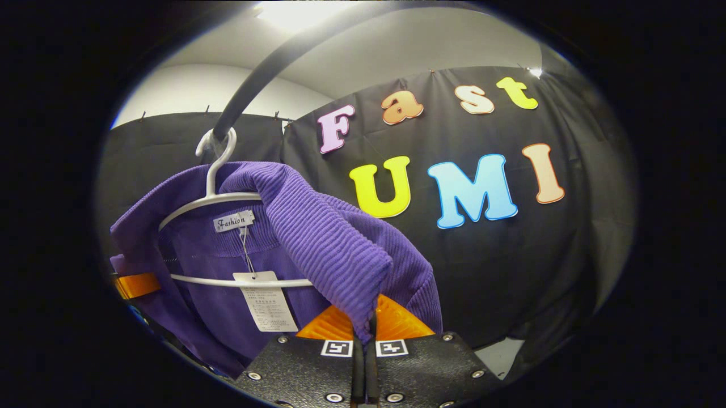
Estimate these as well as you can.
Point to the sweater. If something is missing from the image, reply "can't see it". <317, 237>
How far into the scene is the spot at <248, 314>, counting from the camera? about 13.1 centimetres
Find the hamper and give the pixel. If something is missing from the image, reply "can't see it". can't see it
